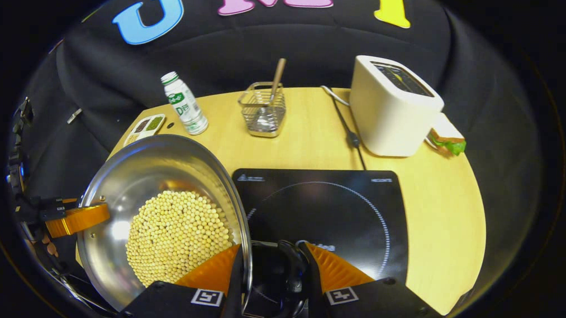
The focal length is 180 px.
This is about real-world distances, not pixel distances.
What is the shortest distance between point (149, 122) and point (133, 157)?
18.49 inches

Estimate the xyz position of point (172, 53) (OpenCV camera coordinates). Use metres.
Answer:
(-0.415, -0.477, 0.477)

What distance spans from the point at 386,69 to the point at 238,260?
46.3 cm

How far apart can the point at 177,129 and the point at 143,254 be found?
1.457 feet

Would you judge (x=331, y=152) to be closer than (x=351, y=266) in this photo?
No

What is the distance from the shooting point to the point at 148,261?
5.54 inches

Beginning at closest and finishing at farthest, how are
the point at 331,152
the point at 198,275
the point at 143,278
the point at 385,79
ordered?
the point at 198,275, the point at 143,278, the point at 385,79, the point at 331,152

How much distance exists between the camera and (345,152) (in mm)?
368

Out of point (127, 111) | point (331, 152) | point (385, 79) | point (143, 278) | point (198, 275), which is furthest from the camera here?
point (127, 111)

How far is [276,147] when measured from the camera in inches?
15.63

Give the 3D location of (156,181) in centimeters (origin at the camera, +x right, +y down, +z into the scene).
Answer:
(-17.0, 3.3, 19.7)

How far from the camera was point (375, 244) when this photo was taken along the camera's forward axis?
0.20 metres

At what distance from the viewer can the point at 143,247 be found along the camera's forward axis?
0.15 metres

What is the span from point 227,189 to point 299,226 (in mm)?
139

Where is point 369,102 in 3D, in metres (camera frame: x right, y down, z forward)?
(0.171, -0.128, 0.309)

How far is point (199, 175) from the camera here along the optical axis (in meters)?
0.18

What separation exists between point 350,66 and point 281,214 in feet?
2.11

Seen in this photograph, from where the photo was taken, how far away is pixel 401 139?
0.29 meters

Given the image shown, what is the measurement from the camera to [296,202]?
0.826 ft

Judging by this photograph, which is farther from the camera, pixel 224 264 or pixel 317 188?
pixel 317 188

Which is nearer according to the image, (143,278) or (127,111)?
(143,278)

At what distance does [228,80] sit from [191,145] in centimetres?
59.4

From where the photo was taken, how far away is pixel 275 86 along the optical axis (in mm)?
381
